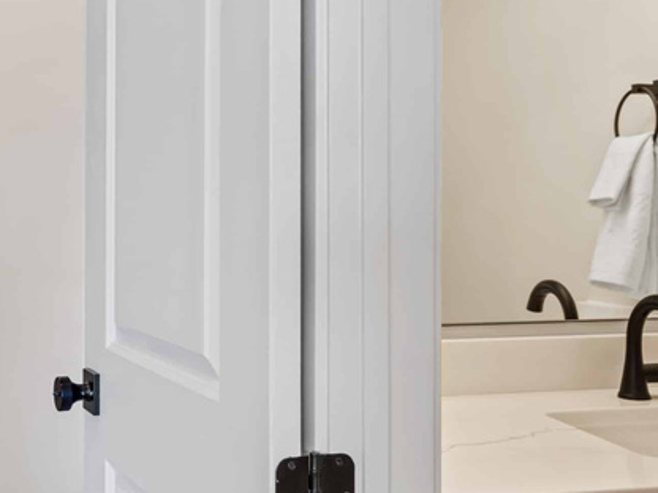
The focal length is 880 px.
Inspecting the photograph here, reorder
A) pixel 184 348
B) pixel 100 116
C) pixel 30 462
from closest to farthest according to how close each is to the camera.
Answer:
pixel 184 348, pixel 100 116, pixel 30 462

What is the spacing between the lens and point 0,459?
2964mm

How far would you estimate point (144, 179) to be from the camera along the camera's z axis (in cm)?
110

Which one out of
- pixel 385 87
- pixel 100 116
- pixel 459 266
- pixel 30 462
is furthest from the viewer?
pixel 30 462

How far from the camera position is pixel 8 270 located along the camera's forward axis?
296cm

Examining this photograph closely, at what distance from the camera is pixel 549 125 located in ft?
6.34

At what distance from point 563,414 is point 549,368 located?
0.64 ft

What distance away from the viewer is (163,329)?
1.05 m

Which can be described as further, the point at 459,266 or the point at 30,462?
the point at 30,462

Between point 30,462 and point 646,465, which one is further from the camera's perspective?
point 30,462

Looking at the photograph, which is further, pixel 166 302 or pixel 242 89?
pixel 166 302

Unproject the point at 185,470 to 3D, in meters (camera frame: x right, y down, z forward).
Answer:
(-0.16, 0.25, 0.99)

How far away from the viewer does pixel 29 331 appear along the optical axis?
9.81 ft

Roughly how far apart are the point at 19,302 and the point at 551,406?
75.6 inches

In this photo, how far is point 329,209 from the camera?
81cm

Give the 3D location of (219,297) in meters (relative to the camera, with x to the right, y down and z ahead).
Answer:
(-0.11, 0.05, 0.90)

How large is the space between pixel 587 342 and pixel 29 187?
1.93m

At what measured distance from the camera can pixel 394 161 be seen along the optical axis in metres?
0.84

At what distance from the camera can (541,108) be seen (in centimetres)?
192

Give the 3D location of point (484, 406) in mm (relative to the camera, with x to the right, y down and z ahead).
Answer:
(289, 304, 1761)

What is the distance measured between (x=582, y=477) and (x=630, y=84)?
1.01m

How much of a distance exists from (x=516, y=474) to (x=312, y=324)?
61 cm

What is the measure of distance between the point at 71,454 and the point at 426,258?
250 cm
